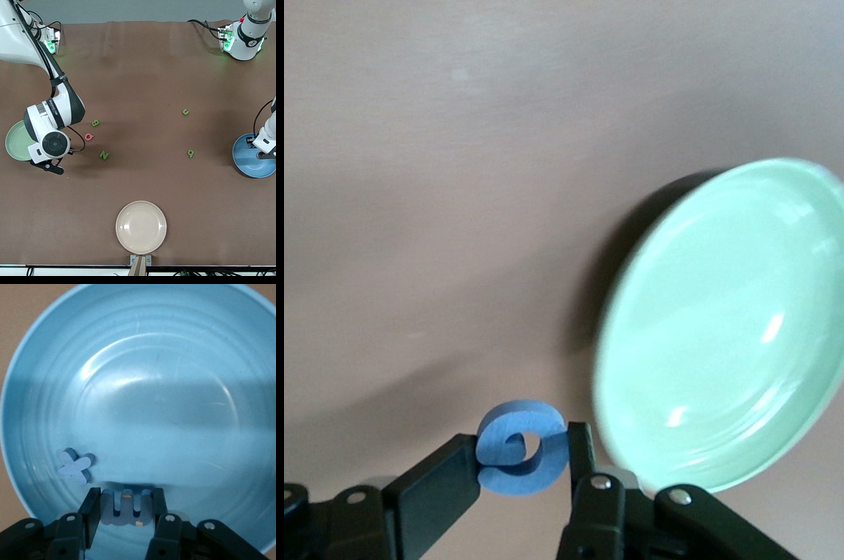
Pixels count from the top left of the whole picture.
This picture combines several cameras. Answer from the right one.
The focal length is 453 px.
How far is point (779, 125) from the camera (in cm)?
25.5
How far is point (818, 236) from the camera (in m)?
0.277
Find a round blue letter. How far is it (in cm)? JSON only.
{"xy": [517, 469], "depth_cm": 14.8}
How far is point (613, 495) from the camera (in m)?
0.110
